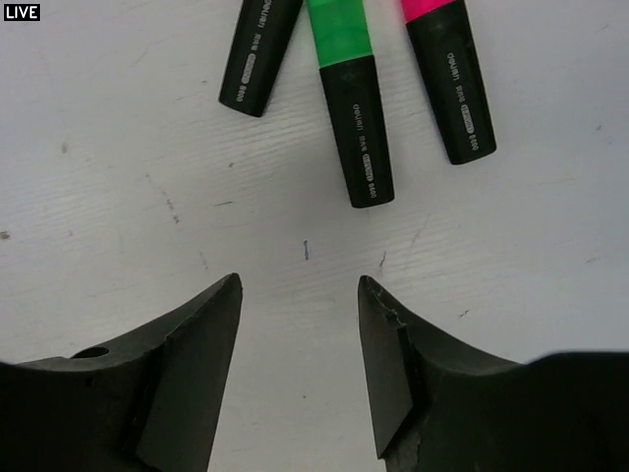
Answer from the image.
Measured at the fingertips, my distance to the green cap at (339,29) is 12 cm.
